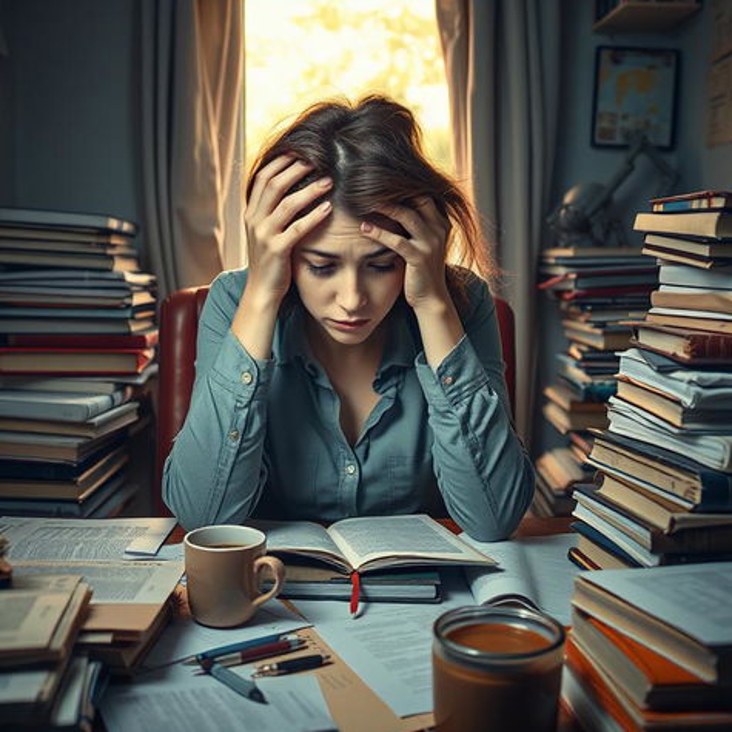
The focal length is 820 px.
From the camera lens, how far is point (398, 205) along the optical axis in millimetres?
1230

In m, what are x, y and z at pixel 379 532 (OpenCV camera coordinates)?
(0.02, 0.21, 1.04)

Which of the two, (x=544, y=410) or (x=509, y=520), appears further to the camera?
(x=544, y=410)

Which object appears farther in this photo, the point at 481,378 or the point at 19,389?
the point at 19,389

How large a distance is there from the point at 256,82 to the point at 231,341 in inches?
59.5

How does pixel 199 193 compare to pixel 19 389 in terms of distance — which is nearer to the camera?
pixel 19 389

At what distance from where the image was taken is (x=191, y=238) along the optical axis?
229 centimetres

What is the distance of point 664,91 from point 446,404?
162cm

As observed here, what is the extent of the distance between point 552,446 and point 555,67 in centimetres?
108

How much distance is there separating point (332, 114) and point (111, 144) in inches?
50.4

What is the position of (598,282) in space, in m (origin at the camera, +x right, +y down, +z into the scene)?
(0.58, -0.21, 2.06)

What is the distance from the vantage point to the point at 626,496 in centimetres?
90

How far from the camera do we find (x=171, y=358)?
163cm

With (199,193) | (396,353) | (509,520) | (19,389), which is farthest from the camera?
(199,193)

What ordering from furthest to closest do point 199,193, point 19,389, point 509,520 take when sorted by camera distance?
point 199,193, point 19,389, point 509,520

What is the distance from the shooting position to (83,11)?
2.30 meters

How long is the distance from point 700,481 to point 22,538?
77cm

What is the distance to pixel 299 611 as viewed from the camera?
2.87 ft

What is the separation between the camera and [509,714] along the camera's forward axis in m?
0.60

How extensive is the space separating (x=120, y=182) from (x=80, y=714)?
6.55 feet

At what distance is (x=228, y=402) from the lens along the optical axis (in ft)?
3.87

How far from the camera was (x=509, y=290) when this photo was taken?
2.32 meters

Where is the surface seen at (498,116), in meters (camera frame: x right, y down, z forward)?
(0.37, -0.71, 2.31)
